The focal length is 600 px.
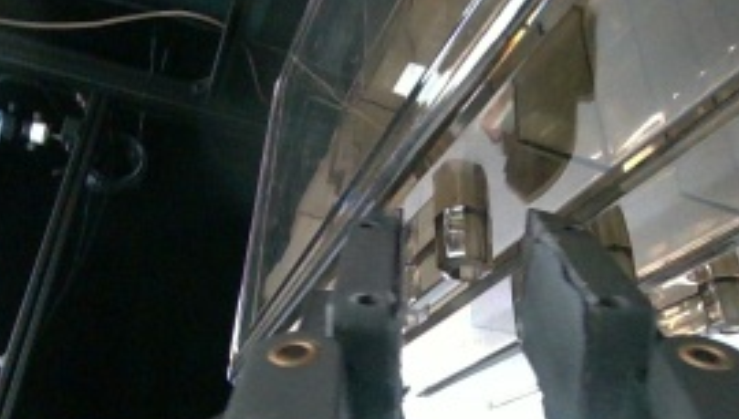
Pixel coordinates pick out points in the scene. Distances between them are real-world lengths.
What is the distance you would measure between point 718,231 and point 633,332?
0.120ft

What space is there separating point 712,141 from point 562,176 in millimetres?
26

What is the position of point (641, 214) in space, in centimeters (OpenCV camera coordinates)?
(4.2, 0.1, 9.0)

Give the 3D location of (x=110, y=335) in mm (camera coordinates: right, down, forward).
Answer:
(-517, 254, 1219)

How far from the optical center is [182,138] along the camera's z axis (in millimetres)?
1447

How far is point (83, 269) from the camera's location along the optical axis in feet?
4.099

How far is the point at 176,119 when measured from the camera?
142.5 cm

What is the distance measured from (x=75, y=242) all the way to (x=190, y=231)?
23.2 cm

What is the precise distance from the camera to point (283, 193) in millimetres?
225

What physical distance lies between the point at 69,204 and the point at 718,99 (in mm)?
1370

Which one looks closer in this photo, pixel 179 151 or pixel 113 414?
pixel 113 414

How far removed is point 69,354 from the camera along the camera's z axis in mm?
1173

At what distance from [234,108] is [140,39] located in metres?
0.248

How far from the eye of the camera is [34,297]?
1.174 metres

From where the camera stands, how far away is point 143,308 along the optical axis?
126.8 centimetres

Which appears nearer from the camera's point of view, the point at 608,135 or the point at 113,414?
the point at 608,135

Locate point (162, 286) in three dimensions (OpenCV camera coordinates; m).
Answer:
(-0.442, 0.166, 1.303)

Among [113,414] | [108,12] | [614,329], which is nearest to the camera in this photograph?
[614,329]

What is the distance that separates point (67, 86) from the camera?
1321 mm

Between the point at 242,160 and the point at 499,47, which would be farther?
the point at 242,160

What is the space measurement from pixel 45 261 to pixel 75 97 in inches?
14.98

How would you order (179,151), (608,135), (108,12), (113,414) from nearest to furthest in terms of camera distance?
(608,135) → (113,414) → (108,12) → (179,151)

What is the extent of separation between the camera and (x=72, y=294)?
4.001 feet
